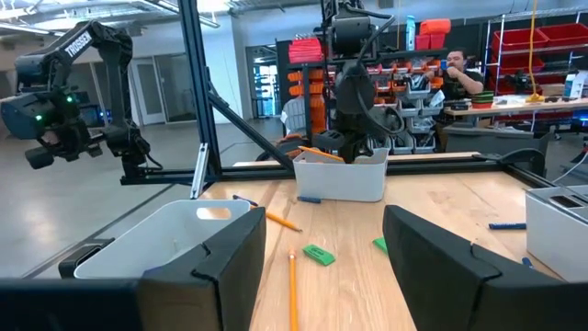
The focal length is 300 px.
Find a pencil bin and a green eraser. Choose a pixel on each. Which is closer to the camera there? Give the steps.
Pencil bin: at (329, 179), depth: about 60.2 cm
Green eraser: at (315, 252), depth: about 43.2 cm
Compare the depths: 43.2 < 60.2
Answer: green eraser
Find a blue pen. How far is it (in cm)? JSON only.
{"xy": [494, 225], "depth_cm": 46.0}
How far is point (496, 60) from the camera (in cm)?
353.5
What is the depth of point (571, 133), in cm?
365.2
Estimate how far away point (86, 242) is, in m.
2.244
